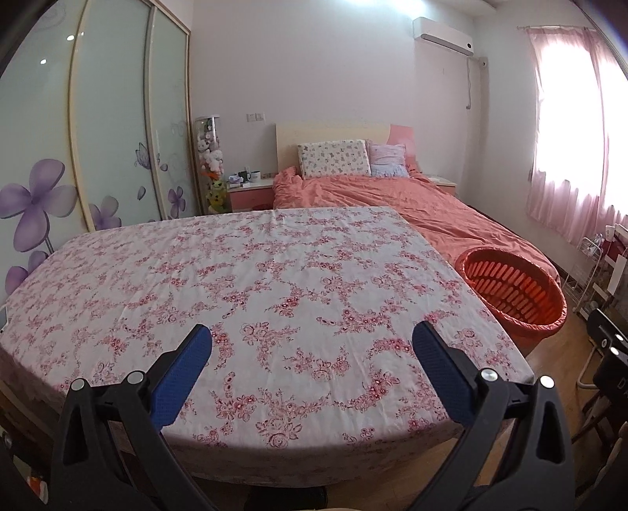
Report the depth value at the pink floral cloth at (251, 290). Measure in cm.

35.0

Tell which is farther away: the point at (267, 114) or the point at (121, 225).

point at (267, 114)

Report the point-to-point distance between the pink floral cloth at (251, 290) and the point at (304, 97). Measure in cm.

236.7

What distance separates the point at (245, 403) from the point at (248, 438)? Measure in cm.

3.8

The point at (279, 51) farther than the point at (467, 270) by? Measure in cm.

128.9

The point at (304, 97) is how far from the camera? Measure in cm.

205.2

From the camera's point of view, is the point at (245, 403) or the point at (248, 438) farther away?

point at (245, 403)

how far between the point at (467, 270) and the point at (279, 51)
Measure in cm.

254.1

